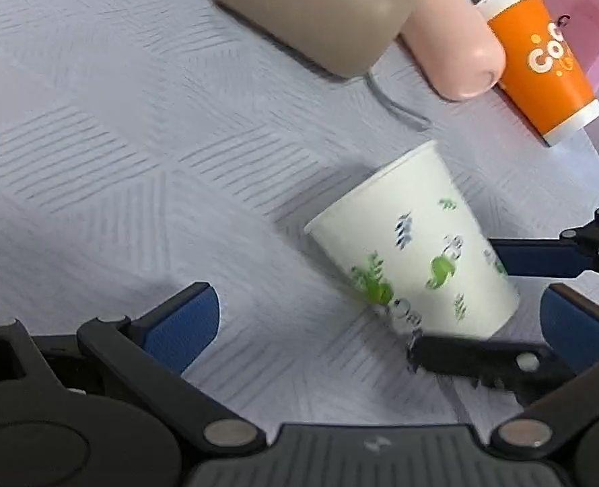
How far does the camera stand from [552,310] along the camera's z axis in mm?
128

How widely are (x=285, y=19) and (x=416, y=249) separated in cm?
16.2

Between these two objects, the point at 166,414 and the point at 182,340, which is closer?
the point at 166,414

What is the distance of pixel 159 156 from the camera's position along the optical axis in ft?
0.716

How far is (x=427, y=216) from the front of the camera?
18.7cm

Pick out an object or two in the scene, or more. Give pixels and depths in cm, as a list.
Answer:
- cup (415, 253): 18.7 cm
- grey patterned tablecloth (31, 105): 19.8 cm

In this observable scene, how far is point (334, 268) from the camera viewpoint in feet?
0.760

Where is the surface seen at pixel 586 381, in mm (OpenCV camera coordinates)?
(45, 24, 69)

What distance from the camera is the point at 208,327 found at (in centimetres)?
14.2

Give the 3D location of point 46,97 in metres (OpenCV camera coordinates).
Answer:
(-0.119, -0.062, 0.203)

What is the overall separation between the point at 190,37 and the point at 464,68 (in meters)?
0.186

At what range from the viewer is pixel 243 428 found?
0.222 feet

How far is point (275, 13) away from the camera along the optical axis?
0.870 feet

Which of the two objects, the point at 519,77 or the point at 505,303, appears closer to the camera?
the point at 505,303

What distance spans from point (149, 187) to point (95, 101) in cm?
5.2

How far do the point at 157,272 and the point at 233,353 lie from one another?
43mm

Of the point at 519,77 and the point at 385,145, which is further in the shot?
the point at 519,77

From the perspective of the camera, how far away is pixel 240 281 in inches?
8.16
